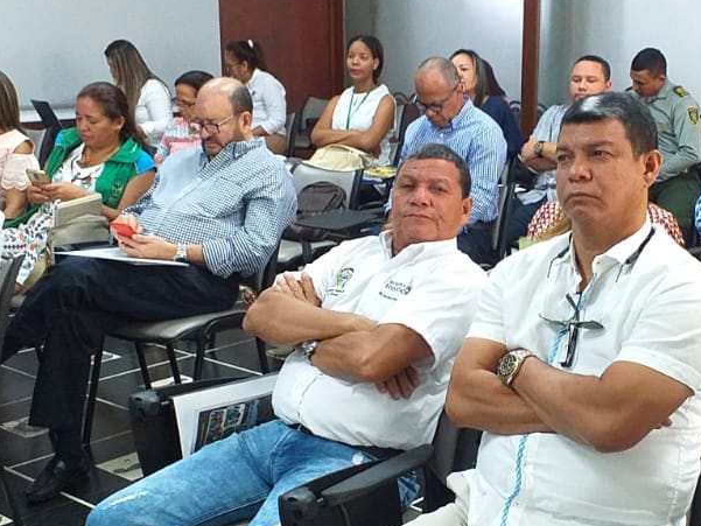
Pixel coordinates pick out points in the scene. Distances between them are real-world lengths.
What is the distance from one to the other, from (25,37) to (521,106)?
119 inches

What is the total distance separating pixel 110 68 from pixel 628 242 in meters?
5.49

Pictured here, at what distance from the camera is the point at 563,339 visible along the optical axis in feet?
6.52

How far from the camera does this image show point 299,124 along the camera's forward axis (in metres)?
7.74

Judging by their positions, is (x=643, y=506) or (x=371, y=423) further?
(x=371, y=423)

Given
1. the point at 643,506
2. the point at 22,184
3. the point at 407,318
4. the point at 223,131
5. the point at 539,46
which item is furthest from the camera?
the point at 539,46

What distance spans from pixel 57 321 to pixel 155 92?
331 centimetres

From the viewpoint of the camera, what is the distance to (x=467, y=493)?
6.72 feet

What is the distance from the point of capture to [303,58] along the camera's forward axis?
27.2 feet

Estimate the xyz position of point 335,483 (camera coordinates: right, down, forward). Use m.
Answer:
(-0.03, 0.41, 2.09)

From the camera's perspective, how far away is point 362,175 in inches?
195

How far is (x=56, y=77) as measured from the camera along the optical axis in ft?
23.5

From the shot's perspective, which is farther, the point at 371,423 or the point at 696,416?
the point at 371,423

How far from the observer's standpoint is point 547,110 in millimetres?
6588

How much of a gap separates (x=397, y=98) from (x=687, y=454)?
6078mm

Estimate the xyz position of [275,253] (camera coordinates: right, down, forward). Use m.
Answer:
(-0.26, -0.03, 4.04)

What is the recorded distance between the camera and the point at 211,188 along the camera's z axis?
3944mm

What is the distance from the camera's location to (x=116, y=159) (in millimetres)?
4832

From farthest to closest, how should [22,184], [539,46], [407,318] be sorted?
[539,46], [22,184], [407,318]

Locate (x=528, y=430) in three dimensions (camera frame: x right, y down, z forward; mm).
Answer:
(309, 291, 1925)

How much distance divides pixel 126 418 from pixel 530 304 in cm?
256

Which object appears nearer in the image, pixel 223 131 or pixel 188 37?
pixel 223 131

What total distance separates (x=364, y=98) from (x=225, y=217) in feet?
9.64
